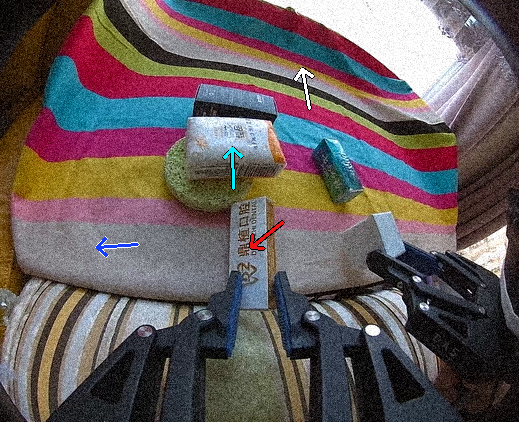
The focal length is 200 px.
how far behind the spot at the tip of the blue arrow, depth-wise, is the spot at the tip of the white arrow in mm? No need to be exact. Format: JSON {"value_mm": 256}
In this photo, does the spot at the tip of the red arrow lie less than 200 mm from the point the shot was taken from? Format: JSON {"value": true}
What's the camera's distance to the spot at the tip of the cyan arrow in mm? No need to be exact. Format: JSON {"value_mm": 134}
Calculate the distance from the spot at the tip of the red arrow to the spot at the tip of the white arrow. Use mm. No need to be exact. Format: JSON {"value_mm": 478}
